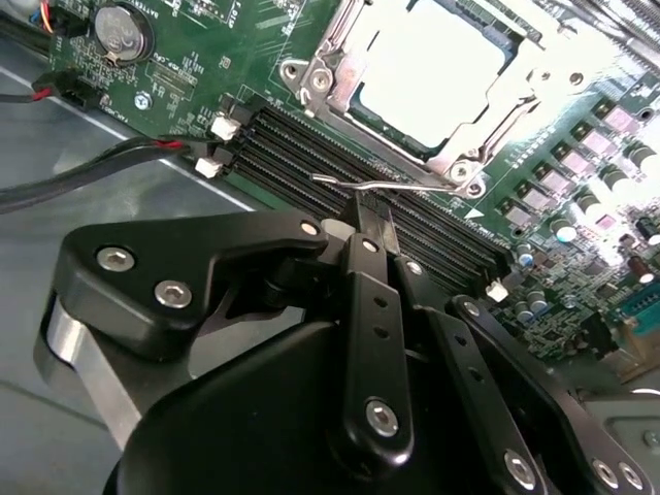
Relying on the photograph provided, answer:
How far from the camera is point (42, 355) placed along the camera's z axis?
0.252 feet

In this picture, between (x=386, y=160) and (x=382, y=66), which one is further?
(x=386, y=160)

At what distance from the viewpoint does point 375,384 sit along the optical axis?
0.230ft

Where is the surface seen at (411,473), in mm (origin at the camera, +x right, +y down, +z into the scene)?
(13, 37, 65)

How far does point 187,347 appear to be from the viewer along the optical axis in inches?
2.86

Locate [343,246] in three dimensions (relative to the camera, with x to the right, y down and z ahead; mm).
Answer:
(4, 1, 123)

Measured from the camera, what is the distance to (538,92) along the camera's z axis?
0.496 ft

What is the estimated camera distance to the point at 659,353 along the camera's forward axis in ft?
0.62

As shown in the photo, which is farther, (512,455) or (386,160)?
(386,160)

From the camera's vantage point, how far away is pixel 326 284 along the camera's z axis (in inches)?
4.50

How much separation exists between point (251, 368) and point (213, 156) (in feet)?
0.40

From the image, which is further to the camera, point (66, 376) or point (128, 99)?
point (128, 99)

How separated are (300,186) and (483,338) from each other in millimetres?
112

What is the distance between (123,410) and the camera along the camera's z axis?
0.210 feet

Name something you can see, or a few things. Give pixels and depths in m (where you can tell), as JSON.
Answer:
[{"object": "thin wire locking lever", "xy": [407, 188]}, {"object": "cpu cover", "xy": [322, 72], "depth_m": 0.158}]

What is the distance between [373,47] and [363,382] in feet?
0.41

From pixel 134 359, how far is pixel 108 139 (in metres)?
0.15

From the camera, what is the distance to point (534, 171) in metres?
0.17
